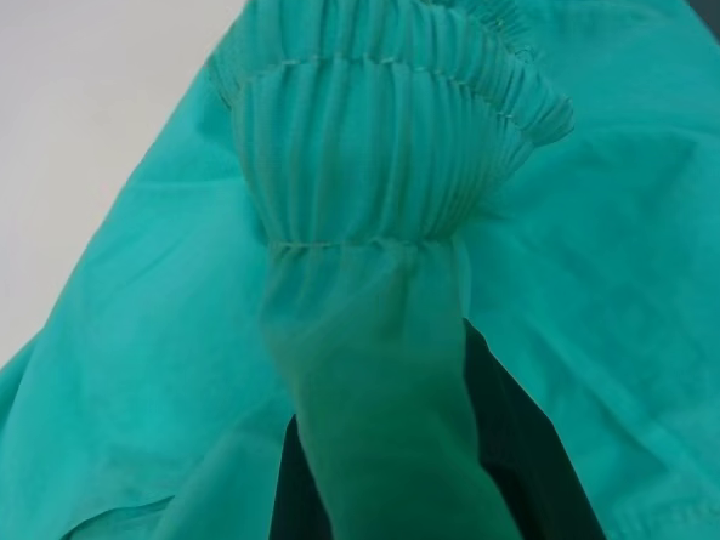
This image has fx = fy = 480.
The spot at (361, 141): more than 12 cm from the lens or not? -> no
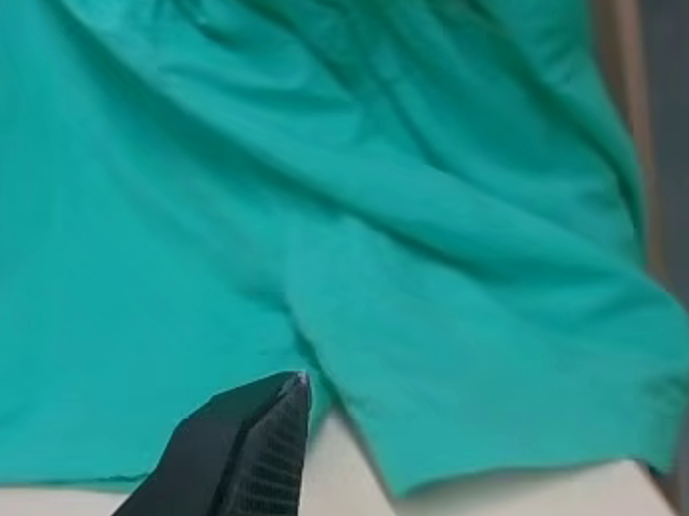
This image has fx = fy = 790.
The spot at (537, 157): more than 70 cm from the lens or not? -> no
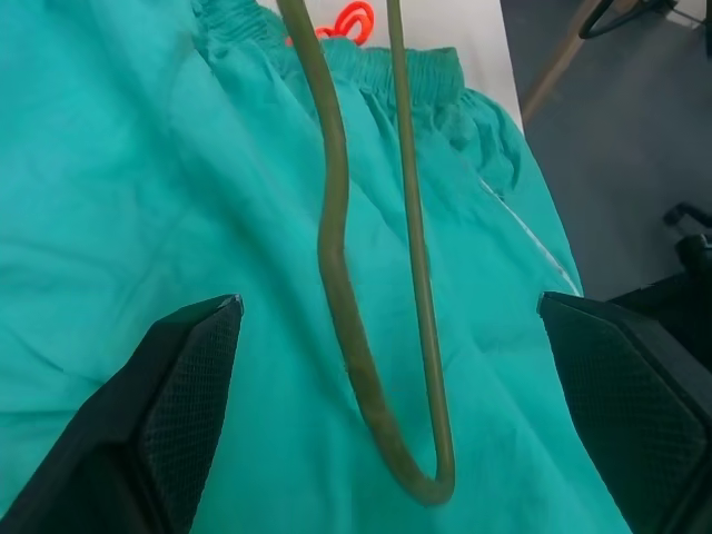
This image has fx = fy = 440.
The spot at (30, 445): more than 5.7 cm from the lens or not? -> yes
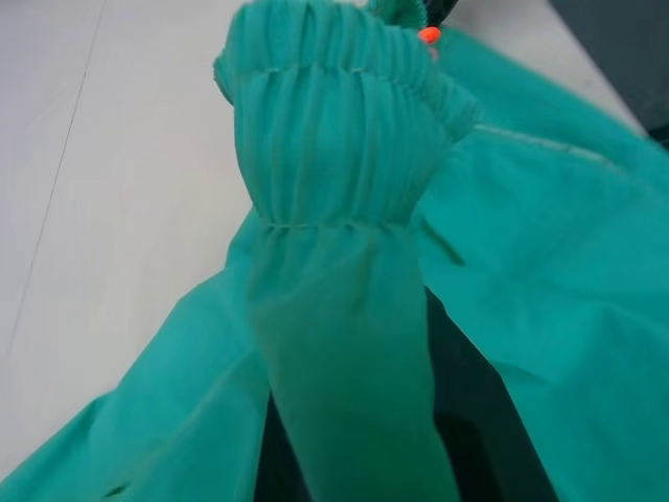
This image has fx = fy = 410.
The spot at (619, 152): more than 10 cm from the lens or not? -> yes
